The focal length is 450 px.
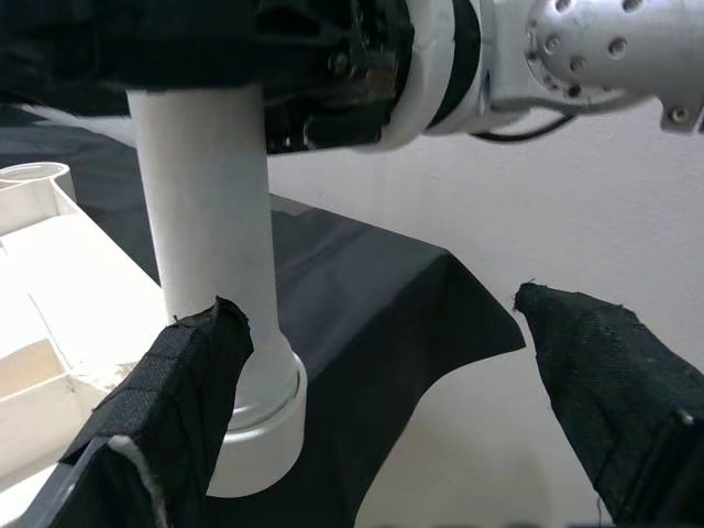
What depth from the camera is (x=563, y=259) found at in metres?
0.406

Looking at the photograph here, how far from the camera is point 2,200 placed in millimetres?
382

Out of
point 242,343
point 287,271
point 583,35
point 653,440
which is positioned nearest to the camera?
point 653,440

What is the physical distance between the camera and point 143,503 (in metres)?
0.063

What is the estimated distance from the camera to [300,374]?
0.202m

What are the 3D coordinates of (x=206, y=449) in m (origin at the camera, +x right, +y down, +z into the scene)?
(-0.026, 0.032, 0.079)

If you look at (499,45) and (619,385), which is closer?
(619,385)

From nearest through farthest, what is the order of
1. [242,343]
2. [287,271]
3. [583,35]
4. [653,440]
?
[653,440] → [242,343] → [583,35] → [287,271]

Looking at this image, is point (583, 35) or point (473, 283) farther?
point (473, 283)

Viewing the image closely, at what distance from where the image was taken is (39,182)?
39.9 cm

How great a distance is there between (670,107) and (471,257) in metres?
0.301

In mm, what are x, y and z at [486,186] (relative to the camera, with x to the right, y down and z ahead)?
(126, -80, 415)

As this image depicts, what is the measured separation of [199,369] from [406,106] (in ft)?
0.357

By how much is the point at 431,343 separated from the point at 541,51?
272 mm

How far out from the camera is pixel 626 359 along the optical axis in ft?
0.230

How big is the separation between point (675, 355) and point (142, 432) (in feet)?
0.266

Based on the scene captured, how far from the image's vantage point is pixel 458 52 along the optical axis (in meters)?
0.148

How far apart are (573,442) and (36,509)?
8.5 centimetres

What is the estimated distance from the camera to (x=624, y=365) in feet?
0.230

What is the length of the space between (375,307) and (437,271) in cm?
8.7

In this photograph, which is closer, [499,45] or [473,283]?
[499,45]

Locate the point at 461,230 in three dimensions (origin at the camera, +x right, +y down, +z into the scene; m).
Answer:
(0.109, -0.041, 0.443)

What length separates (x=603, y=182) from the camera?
0.366 m
